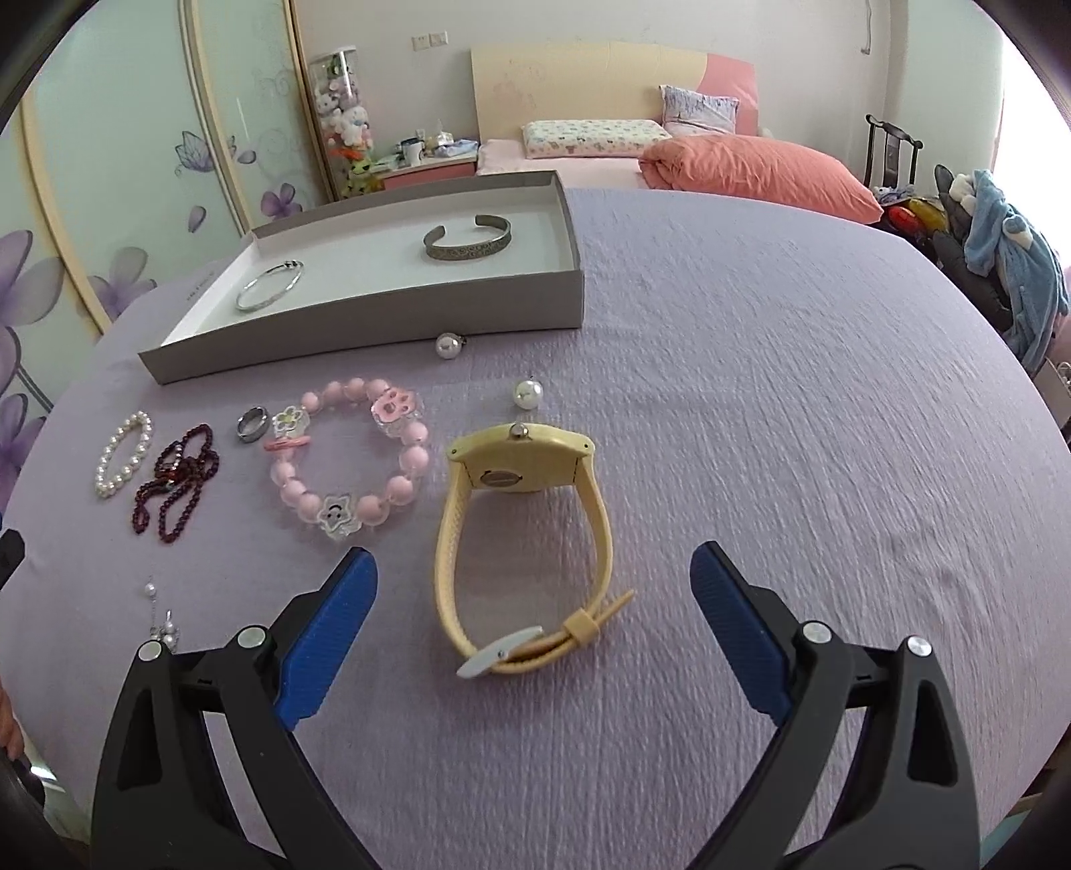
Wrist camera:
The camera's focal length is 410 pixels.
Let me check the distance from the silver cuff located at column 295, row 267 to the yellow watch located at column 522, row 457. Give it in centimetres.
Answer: Approximately 31.3 cm.
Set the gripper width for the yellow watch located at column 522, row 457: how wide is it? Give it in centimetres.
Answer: Approximately 5.2 cm.
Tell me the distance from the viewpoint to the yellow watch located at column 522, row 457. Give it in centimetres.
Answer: Approximately 12.5 cm.
